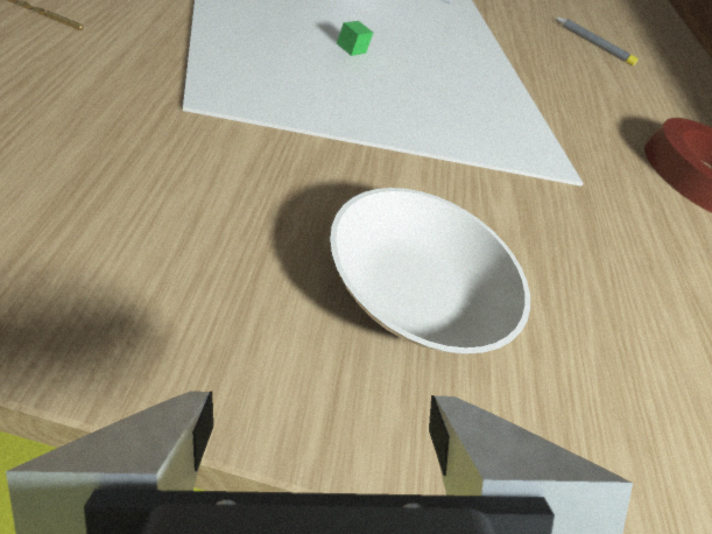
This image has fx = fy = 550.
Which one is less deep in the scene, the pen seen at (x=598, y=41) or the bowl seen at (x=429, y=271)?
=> the bowl
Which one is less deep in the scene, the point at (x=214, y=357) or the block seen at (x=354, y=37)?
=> the point at (x=214, y=357)
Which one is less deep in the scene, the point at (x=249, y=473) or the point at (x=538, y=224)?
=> the point at (x=249, y=473)
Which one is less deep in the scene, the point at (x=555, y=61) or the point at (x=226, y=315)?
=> the point at (x=226, y=315)
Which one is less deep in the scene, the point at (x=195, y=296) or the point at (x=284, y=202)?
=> the point at (x=195, y=296)
